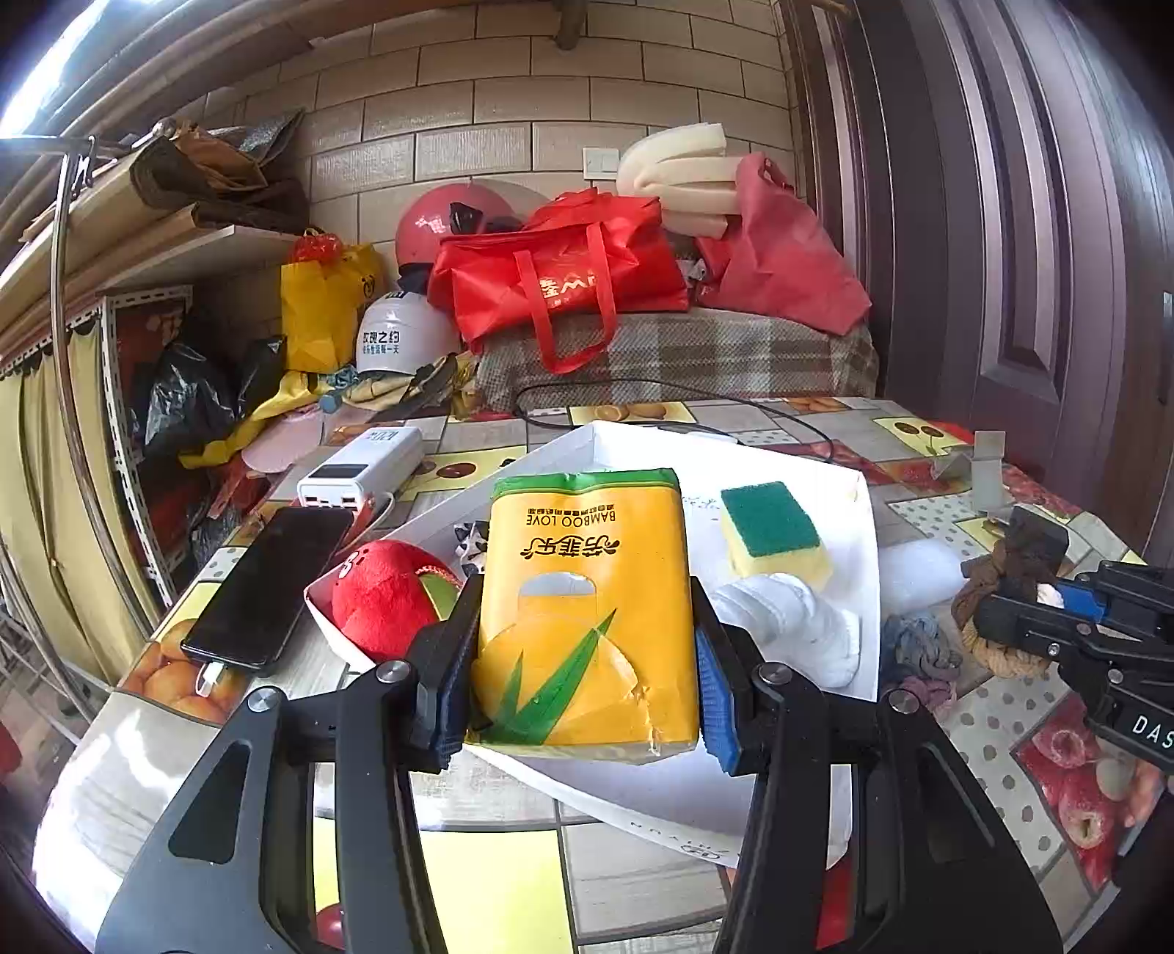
In this photo, the way the white tray at (866, 587) must go, left or right, to reach the yellow tissue pack is left.
Pushing the yellow tissue pack to the white tray at (866, 587) moves it, in depth from the camera, farther
